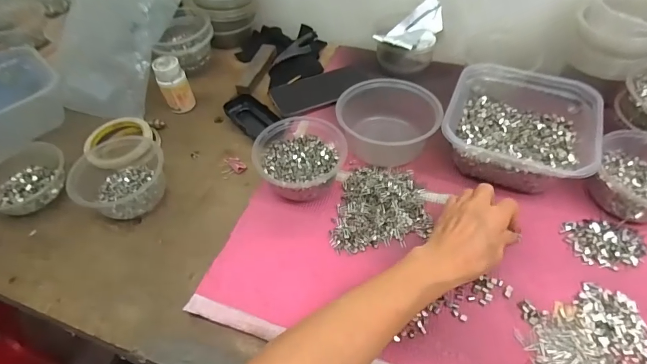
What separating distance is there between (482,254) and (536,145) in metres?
0.209

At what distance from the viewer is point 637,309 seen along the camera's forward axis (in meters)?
0.383

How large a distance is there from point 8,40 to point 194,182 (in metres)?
0.564

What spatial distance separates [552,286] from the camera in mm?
408

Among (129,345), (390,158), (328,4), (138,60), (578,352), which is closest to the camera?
(578,352)

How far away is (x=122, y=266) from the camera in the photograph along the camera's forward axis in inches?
17.28

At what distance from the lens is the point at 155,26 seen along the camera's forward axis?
0.600m

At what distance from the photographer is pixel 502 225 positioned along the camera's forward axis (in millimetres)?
387

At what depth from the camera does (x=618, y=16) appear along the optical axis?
19.17 inches

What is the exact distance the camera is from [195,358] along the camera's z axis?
392 mm

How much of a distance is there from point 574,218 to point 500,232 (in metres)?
0.145

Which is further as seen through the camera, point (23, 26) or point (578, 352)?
point (23, 26)

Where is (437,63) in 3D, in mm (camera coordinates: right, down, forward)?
(192, -201, 644)

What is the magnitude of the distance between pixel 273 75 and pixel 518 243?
47.3 cm

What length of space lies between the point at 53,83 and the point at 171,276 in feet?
1.344

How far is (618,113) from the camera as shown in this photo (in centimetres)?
50.2

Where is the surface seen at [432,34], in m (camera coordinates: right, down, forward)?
(0.168, -0.227, 0.588)

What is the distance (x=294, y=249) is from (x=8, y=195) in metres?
0.399

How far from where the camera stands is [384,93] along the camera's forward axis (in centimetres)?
57.5

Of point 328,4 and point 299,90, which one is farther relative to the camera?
point 328,4

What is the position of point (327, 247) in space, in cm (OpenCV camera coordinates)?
(0.4, 7.8, 45.1)

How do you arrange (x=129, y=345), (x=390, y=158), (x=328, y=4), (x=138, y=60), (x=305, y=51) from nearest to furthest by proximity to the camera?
1. (x=129, y=345)
2. (x=390, y=158)
3. (x=138, y=60)
4. (x=305, y=51)
5. (x=328, y=4)
